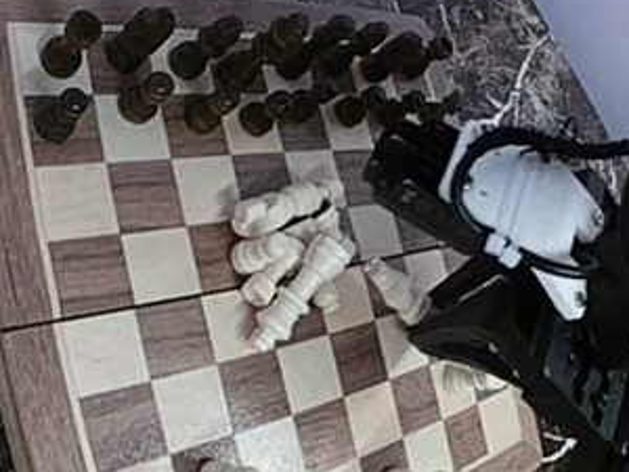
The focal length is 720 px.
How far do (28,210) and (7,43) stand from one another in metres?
0.070

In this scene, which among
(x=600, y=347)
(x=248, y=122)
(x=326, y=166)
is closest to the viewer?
(x=600, y=347)

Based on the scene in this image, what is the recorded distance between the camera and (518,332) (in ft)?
0.884

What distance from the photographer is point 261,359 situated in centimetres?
30.2

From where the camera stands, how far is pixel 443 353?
0.331 m

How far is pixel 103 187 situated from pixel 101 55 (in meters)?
0.059

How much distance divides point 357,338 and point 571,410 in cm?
11.2

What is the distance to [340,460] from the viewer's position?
1.037ft

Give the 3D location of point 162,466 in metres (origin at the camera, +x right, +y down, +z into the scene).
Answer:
(-0.058, 0.089, 0.263)

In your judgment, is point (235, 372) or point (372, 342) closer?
point (235, 372)

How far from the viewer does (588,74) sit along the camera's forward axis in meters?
0.677

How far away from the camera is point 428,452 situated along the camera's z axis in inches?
13.86

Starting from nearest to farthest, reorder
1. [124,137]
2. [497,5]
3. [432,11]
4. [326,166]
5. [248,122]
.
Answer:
[124,137]
[248,122]
[326,166]
[432,11]
[497,5]

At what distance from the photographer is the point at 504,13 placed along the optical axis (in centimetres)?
55.8

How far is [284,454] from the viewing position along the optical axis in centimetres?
29.9

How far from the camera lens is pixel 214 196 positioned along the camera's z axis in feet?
1.009

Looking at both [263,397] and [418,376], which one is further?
[418,376]

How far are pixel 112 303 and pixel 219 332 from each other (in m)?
0.048

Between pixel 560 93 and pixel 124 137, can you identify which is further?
pixel 560 93

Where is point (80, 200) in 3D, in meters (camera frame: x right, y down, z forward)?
(-0.090, -0.013, 0.268)

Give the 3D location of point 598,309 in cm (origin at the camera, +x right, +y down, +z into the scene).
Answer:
(10.6, 2.8, 25.5)

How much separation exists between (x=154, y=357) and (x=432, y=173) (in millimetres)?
126

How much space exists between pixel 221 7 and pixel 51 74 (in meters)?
0.101
